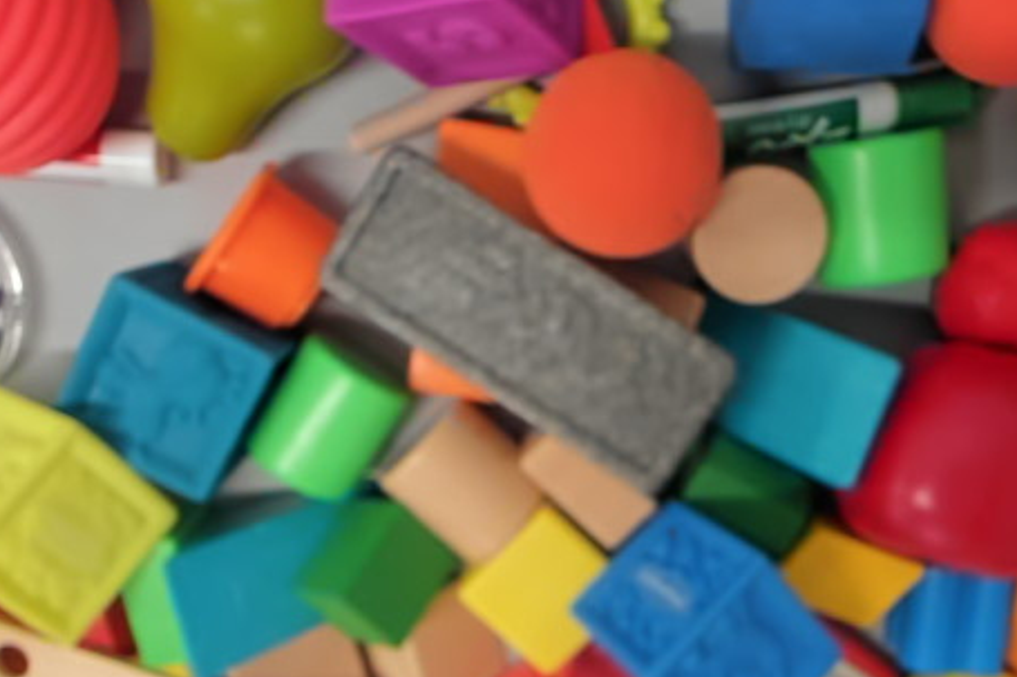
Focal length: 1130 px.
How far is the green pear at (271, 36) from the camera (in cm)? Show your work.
True size ≈ 5.4 cm
Opposite edges: (154, 38), (337, 35)
Size in pixels = √((337 − 154)² + (38 − 35)²) = 183 px
Distance = focal length × true size ÷ size in pixels = 1130 × 5.4 ÷ 183 = 33.3 cm
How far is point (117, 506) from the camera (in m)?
0.366
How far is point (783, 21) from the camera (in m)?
0.337
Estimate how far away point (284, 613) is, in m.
0.395
